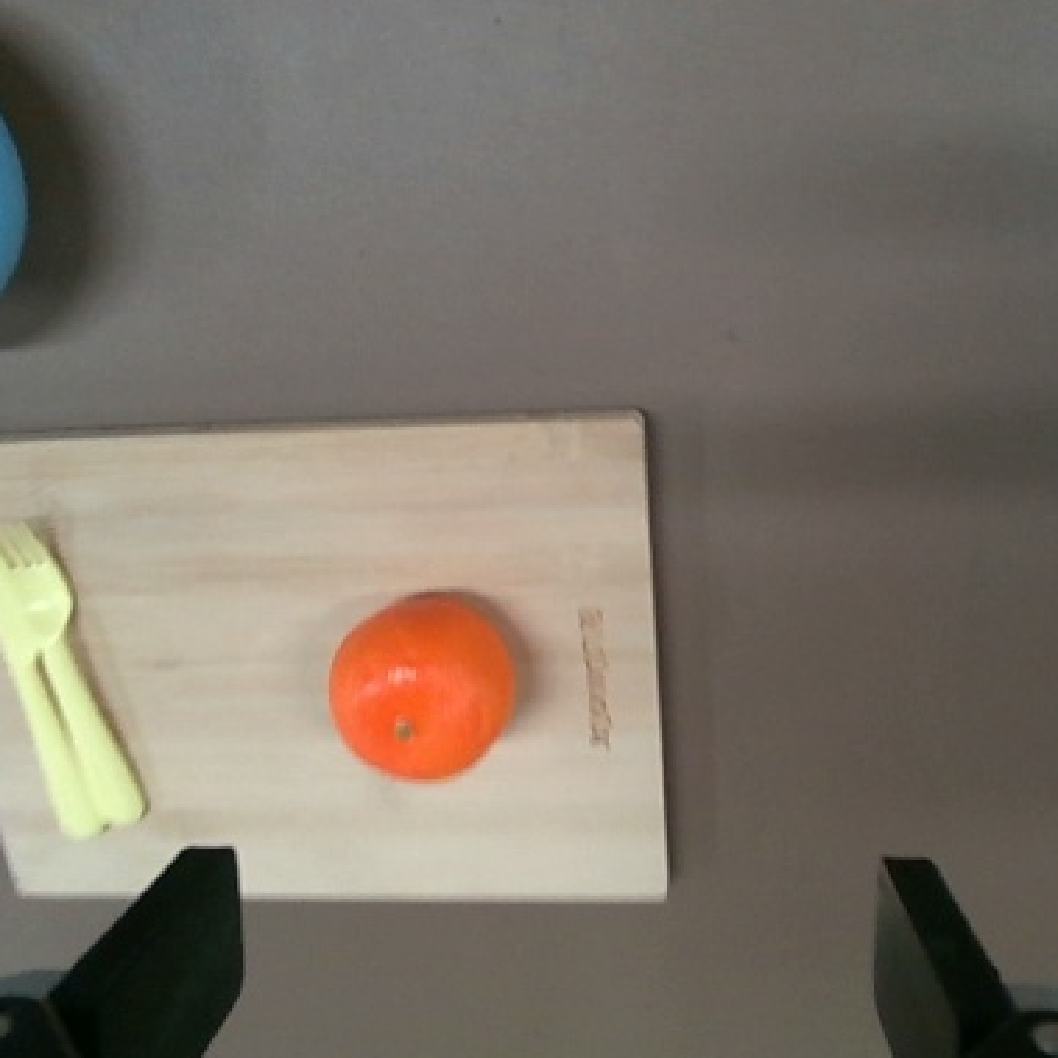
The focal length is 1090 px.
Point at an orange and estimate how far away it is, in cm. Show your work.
Position in the image: (425, 671)
Edge pixels: (355, 754), (489, 620)
Size in the image = sqrt((489 - 355)^2 + (754 - 620)^2) = 190 px
True size: about 7.6 cm
Distance = focal length * true size / size in the image = 1090 * 7.6 / 190 = 43.6 cm
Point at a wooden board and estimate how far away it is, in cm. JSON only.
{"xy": [224, 554], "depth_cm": 47.1}
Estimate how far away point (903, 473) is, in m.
0.452
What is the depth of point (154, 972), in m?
0.122
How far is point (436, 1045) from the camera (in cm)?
58.1
